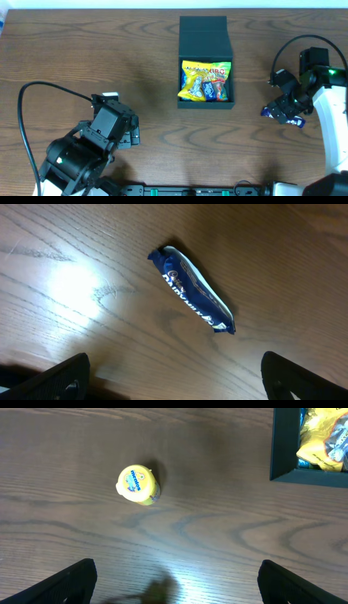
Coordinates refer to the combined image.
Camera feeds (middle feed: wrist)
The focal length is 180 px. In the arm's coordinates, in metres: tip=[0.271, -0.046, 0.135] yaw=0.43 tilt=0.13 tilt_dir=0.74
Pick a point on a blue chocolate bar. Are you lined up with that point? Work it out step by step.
Blue chocolate bar: pixel (191, 288)
Spot straight below the gripper: (159, 284)
Error right in the picture: about 0.039 m
Error up in the picture: about 0.002 m
Picture right, in the arm's axes = (cos(yaw), sin(yaw)) = (cos(0.43), sin(0.43)) = (0.909, 0.417)
Picture up, in the arm's axes = (-sin(yaw), cos(yaw)) = (-0.417, 0.909)
Move = error right * picture right + error up * picture up = 0.039 * (0.909, 0.417) + 0.002 * (-0.417, 0.909) = (0.035, 0.018) m
Goal = tip + move = (0.271, -0.046) + (0.035, 0.018) = (0.306, -0.028) m
Length of the move = sqrt(0.035^2 + 0.018^2) = 0.039 m
Lined up (within 0.02 m)? 0.039 >= 0.02, so no
